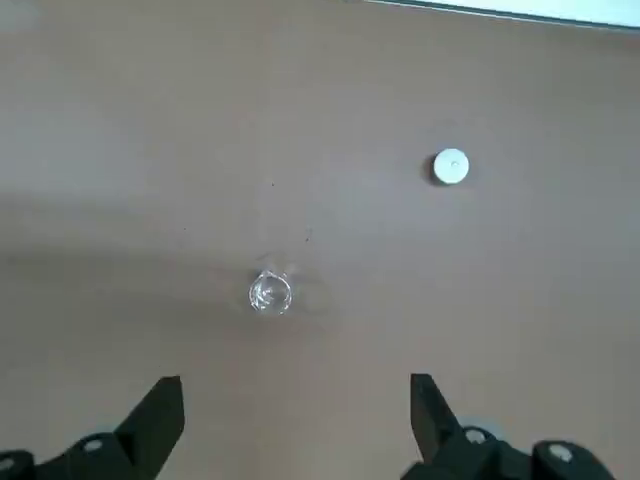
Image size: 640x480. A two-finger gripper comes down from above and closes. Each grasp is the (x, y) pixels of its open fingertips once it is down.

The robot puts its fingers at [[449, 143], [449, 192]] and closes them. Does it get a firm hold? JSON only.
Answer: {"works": true}

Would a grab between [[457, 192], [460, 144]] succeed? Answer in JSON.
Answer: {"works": true}

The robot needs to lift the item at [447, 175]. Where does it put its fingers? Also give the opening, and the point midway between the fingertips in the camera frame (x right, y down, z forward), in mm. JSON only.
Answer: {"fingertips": [[438, 146], [456, 189]], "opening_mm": 72, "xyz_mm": [196, -114, 601]}

